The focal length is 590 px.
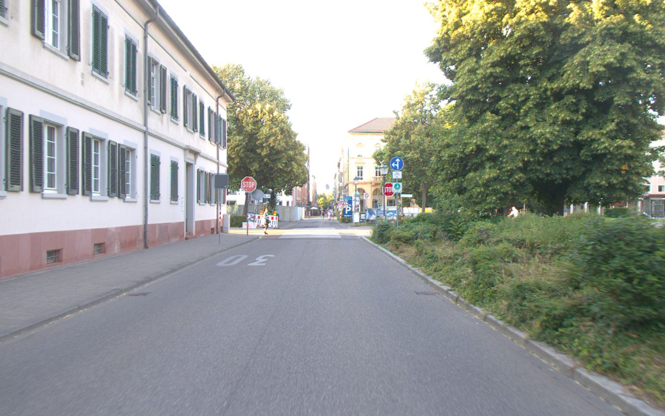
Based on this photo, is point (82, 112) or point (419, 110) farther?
point (419, 110)

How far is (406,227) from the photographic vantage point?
2681 centimetres

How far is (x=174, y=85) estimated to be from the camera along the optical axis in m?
25.9

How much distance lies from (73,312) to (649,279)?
8131 mm

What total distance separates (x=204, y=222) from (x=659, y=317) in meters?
28.1

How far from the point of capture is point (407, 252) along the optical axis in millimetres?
20434

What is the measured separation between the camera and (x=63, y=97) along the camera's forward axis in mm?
14647

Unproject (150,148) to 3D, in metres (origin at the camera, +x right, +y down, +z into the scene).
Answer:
(-6.75, -2.12, 22.20)

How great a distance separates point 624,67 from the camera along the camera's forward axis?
74.4ft

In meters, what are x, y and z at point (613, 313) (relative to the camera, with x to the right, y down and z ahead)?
(2.59, 0.93, 5.43)

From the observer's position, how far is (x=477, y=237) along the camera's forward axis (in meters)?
19.2

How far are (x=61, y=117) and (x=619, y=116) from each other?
2015cm

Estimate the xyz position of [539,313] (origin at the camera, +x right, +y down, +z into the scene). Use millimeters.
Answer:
(2626, 1278, 7489)

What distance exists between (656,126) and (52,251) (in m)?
24.5

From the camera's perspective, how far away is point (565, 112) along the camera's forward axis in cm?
2387

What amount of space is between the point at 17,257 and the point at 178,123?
1440 centimetres

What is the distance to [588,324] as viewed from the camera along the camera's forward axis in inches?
247

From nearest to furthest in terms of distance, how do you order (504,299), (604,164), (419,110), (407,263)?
(504,299)
(407,263)
(604,164)
(419,110)

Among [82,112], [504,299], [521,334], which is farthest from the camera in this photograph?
[82,112]

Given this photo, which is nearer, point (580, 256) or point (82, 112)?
point (580, 256)

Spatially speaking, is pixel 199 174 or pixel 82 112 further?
pixel 199 174

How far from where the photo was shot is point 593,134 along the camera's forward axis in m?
23.4

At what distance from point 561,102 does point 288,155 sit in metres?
31.8
